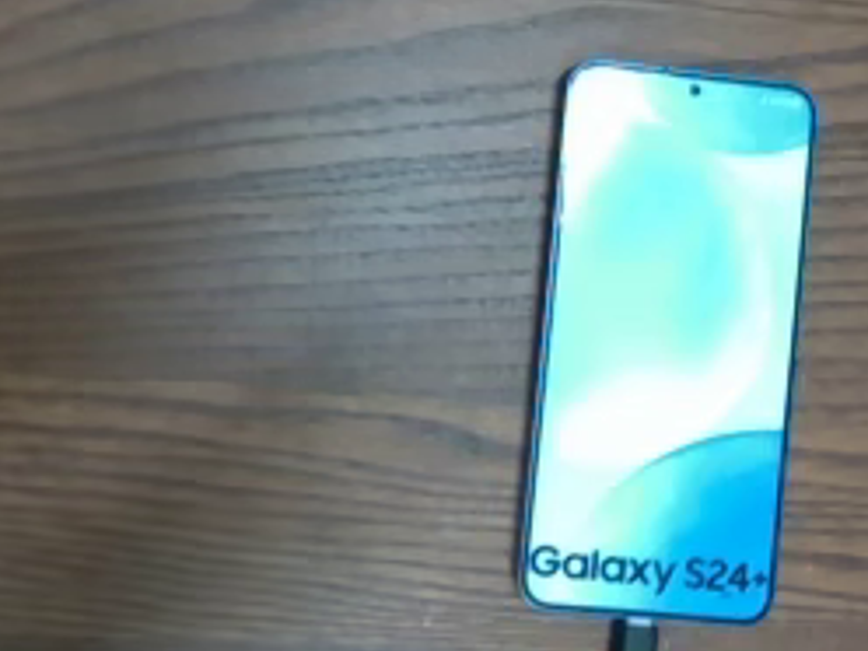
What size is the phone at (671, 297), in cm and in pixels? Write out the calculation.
Real size: about 15.6 cm
Edges: (643, 613), (691, 73)
Size in the image = sqrt((691 - 643)^2 + (613 - 73)^2) = 542 px
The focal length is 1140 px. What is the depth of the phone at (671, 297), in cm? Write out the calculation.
Distance = focal length * real size / size in the image = 1140 * 15.6 / 542 = 32.8 cm
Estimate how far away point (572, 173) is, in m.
0.327
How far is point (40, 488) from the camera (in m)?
0.319
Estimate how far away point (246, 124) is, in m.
0.328
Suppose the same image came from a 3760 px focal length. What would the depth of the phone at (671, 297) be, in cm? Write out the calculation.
Distance = focal length * real size / size in the image = 3760 * 15.6 / 542 = 108.2 cm
